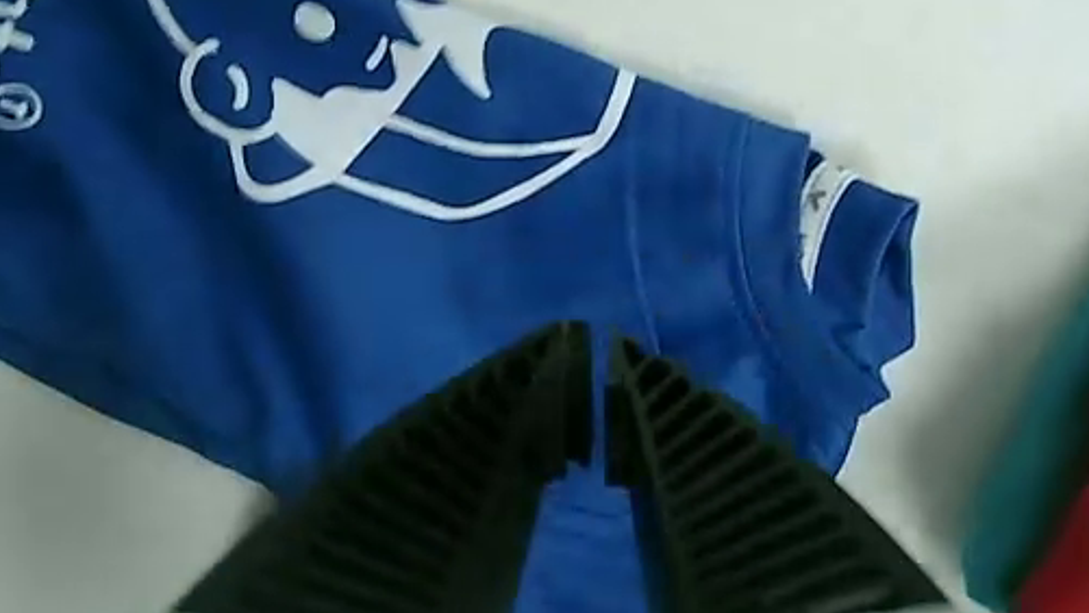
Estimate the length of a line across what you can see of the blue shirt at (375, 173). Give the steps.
Physical size ≈ 13.6 cm
Opposite edges: (254, 478), (442, 5)
Size in the image = √((442 - 254)² + (478 - 5)²) = 509 px
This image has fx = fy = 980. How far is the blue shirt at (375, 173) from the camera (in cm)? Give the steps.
Depth = focal length × physical size / size in the image = 980 × 13.6 / 509 = 26.2 cm
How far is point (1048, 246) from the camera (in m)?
0.278
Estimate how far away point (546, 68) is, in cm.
26.5
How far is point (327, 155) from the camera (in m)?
0.260
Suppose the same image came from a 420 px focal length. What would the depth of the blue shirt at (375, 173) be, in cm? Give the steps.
Depth = focal length × physical size / size in the image = 420 × 13.6 / 509 = 11.2 cm
